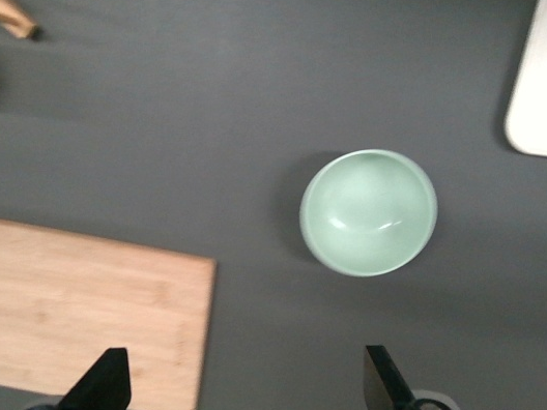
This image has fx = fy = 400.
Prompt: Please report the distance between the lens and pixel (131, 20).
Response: 43.3 cm

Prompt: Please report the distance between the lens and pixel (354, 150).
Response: 45.1 cm

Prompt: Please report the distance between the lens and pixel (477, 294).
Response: 48.1 cm

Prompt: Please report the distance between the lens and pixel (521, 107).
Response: 42.6 cm

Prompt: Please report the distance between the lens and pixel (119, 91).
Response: 45.0 cm

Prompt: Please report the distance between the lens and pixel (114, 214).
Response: 48.4 cm

